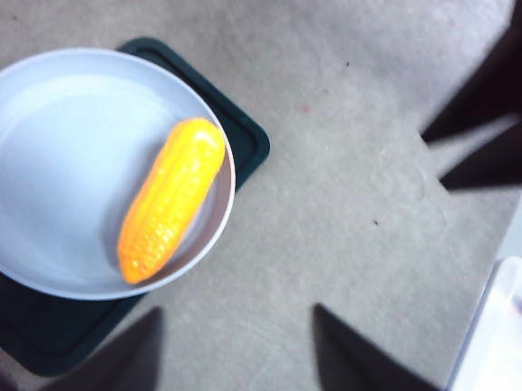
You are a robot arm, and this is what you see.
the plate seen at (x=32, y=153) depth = 31.7 cm
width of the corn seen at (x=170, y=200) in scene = 4.4 cm
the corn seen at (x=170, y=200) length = 13.2 cm
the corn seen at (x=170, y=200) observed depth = 29.0 cm
